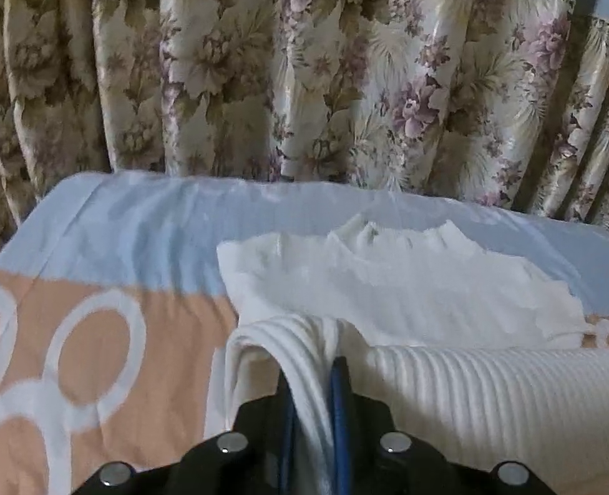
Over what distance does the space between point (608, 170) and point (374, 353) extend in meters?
0.900

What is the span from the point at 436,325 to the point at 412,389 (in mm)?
275

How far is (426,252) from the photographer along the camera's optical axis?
1.514ft

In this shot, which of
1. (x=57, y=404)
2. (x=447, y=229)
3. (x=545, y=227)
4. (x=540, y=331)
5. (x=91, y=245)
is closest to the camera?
(x=57, y=404)

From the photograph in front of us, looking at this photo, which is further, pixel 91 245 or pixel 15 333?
pixel 91 245

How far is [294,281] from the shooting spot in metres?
0.397

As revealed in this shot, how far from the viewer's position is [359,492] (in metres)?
0.063

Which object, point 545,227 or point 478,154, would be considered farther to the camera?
point 478,154

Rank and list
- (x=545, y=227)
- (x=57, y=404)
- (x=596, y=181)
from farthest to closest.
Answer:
(x=596, y=181) > (x=545, y=227) > (x=57, y=404)

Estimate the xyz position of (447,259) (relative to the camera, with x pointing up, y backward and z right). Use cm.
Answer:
(-1.4, -45.2, 17.6)

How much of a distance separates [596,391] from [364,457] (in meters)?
0.108

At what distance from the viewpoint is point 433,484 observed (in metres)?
0.059

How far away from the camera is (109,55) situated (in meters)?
0.596

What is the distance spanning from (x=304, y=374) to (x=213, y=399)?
0.696 feet

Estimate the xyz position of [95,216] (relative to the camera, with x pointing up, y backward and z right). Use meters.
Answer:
(0.043, -0.455, -0.276)

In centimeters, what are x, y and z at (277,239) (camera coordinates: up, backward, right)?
(0.9, -44.2, -3.0)

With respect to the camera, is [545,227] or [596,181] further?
[596,181]

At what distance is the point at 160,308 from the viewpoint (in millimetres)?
358

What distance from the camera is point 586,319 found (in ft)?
1.299

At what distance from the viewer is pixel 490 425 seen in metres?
0.103

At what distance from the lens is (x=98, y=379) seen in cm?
28.5

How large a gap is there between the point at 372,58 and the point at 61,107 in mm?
631

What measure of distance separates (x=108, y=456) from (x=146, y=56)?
27.98 inches
